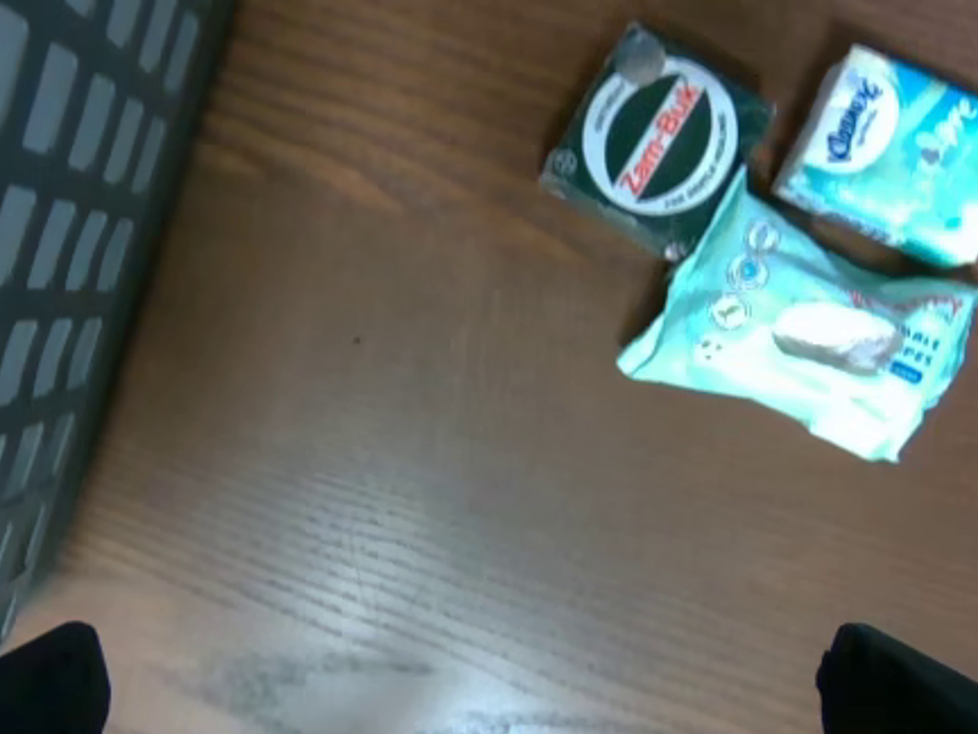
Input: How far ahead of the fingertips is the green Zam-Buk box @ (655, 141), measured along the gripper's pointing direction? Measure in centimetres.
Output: 21.2 cm
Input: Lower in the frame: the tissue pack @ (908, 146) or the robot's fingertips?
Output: the robot's fingertips
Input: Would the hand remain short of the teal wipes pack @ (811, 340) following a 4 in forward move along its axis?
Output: yes
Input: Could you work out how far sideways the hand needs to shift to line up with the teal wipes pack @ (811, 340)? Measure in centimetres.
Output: right: 13.2 cm
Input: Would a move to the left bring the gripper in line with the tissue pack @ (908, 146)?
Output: no
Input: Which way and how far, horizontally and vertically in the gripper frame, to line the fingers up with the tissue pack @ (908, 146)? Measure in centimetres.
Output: right: 16.0 cm, up: 4.3 cm
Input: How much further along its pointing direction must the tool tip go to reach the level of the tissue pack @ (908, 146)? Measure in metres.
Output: 0.202 m
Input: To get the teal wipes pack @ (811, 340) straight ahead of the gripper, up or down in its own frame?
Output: down
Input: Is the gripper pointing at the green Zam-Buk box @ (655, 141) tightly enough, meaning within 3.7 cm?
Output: no
